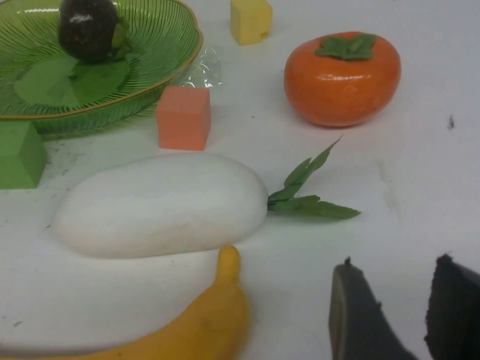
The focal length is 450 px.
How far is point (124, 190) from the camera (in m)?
0.26
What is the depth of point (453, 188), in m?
0.32
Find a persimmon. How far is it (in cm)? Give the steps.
Location: (342, 71)
Endpoints: (284, 79), (399, 79)
Size in pixels = 399 - 284 = 115 px
Physical size ≈ 8.5 cm
Depth = focal length × physical size / size in pixels = 450 × 8.5 / 115 = 33.3 cm
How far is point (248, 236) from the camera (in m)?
0.29
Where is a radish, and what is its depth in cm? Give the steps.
Location: (176, 203)
Endpoints: (198, 152), (209, 249)
Size in pixels = √((209 - 198)² + (249 - 152)²) = 98 px
Physical size ≈ 6.1 cm
Depth = focal length × physical size / size in pixels = 450 × 6.1 / 98 = 28.0 cm
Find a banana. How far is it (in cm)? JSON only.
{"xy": [207, 333], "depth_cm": 22.1}
